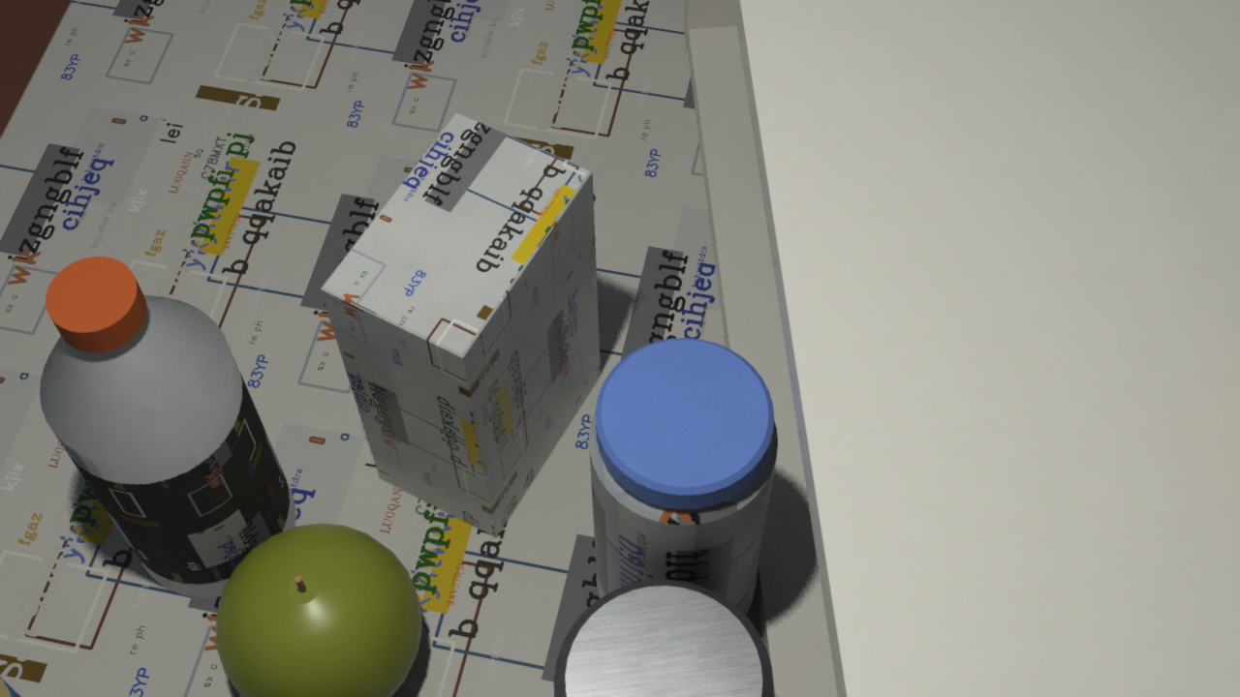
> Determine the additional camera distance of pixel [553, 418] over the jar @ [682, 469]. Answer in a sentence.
Taking the jar @ [682, 469] as the reference, pixel [553, 418] is farther away by 153 millimetres.
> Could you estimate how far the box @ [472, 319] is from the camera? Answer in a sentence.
The box @ [472, 319] sits 557 millimetres from the camera.
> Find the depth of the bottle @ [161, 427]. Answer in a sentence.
From where the picture was taken, the bottle @ [161, 427] is about 557 millimetres away.
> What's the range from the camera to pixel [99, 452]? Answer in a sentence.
The distance from the camera to pixel [99, 452] is 559 millimetres.
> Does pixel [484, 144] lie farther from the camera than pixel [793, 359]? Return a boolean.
true
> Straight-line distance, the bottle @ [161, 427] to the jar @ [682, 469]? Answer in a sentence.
The distance separating the bottle @ [161, 427] and the jar @ [682, 469] is roughly 183 millimetres.
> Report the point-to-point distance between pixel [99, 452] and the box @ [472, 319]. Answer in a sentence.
Between pixel [99, 452] and the box @ [472, 319], the distance is 138 millimetres.
